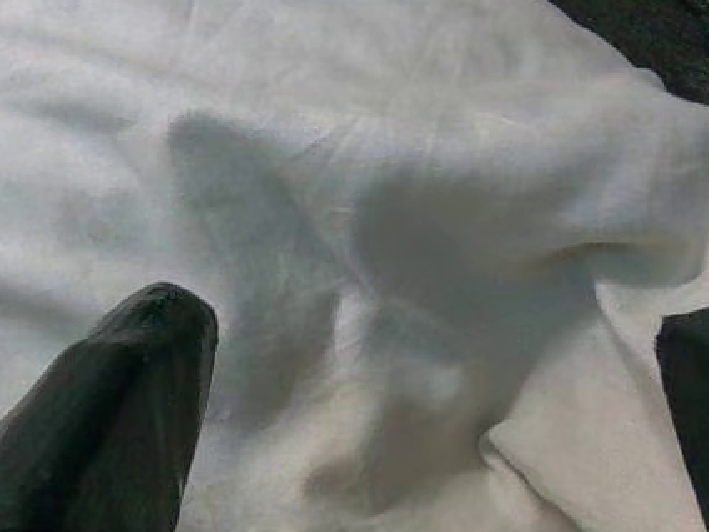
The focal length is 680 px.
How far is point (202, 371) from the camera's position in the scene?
0.317 ft

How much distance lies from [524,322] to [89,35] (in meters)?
0.129

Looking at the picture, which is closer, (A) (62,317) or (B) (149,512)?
(B) (149,512)

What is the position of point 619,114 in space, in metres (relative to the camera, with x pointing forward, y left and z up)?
(0.148, -0.058, 0.033)

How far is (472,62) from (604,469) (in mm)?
102

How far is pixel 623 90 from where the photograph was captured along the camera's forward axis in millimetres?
156

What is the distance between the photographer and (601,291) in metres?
0.148

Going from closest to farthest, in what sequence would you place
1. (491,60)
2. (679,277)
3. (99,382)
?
(99,382) → (679,277) → (491,60)

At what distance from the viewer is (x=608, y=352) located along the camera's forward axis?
5.90 inches

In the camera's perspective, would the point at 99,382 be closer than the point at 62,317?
Yes

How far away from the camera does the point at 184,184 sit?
0.482 ft

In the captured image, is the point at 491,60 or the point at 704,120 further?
the point at 491,60

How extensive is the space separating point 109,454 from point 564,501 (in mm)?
120

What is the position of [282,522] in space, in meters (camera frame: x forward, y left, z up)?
(0.161, 0.017, -0.062)

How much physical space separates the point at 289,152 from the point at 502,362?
7.0 cm

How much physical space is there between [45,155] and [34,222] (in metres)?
0.016

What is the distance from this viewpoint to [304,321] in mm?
153

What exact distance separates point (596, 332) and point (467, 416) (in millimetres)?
38

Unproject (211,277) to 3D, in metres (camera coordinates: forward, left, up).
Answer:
(0.149, 0.031, -0.003)

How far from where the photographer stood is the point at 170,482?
84mm

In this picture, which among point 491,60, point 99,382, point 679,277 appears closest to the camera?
point 99,382

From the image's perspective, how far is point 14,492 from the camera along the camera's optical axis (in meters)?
0.057

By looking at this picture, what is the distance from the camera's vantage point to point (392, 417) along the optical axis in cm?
16.0
